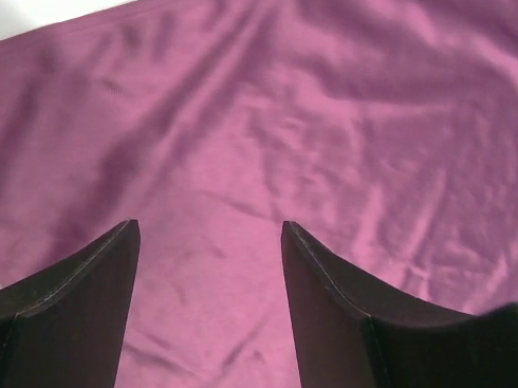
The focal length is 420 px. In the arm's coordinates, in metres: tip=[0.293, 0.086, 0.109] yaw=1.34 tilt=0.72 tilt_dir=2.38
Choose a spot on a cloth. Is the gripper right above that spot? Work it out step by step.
Cloth: pixel (356, 87)
Going straight down, the gripper lands at: (145, 169)
Offset right in the picture ≈ 0.144 m
Offset up in the picture ≈ 0.043 m
Picture right, in the arm's axes = (cos(yaw), sin(yaw)) = (cos(1.34), sin(1.34)) = (0.229, 0.973)
Picture up, in the arm's axes = (-sin(yaw), cos(yaw)) = (-0.973, 0.229)
Move = offset right × picture right + offset up × picture up = 0.144 × (0.229, 0.973) + 0.043 × (-0.973, 0.229) = (-0.009, 0.150) m
Target = tip + move = (0.293, 0.086) + (-0.009, 0.150) = (0.284, 0.236) m
Distance to move = √((-0.009)² + 0.150²) = 0.150 m
Lined up (within 0.02 m)? 0.150 ≥ 0.02, so no
